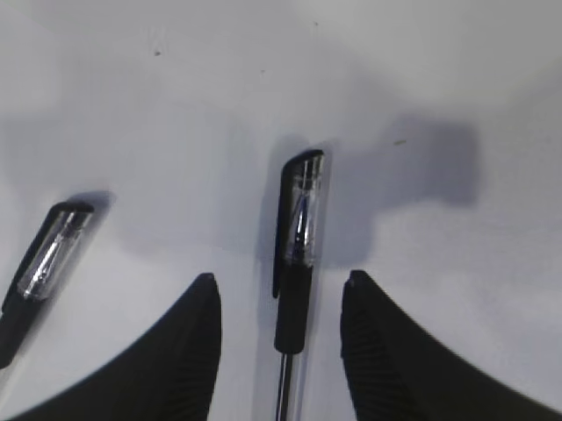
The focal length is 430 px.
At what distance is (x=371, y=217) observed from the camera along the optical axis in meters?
0.143

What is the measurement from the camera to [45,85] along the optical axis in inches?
5.56

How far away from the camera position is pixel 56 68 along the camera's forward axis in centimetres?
14.0

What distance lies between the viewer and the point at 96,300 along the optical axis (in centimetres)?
15.4

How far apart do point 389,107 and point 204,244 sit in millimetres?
76

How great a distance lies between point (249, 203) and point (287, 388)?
68 mm

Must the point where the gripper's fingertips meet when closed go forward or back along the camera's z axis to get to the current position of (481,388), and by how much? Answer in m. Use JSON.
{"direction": "back", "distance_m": 0.054}

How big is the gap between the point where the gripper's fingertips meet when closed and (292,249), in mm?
19

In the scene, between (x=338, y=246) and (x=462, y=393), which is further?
(x=338, y=246)

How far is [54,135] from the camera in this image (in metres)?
0.144

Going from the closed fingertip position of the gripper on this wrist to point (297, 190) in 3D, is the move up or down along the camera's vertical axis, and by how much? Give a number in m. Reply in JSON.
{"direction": "up", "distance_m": 0.026}

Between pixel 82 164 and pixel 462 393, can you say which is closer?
pixel 462 393

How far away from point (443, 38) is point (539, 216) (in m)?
0.064

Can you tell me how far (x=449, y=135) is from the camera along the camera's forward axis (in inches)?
5.38

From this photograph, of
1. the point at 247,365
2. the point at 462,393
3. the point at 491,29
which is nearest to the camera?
the point at 462,393

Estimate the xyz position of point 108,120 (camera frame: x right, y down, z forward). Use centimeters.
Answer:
(-5.7, -2.4, 14.2)

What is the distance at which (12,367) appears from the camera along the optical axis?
6.35 inches

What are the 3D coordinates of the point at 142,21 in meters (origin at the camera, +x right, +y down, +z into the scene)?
(-0.044, -0.054, 0.136)

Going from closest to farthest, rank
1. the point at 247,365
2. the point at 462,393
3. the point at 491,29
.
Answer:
the point at 462,393
the point at 491,29
the point at 247,365

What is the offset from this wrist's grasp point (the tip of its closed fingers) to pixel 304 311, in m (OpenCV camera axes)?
(0.008, 0.014, 0.023)

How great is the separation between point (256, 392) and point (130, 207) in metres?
0.080

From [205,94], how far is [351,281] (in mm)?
75

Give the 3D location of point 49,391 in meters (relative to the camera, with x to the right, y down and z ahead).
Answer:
(-0.087, 0.074, 0.162)

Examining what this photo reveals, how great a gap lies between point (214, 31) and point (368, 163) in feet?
0.210

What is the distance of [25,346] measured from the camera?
159mm

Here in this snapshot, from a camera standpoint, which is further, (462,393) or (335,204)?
(335,204)

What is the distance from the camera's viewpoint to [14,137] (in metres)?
0.145
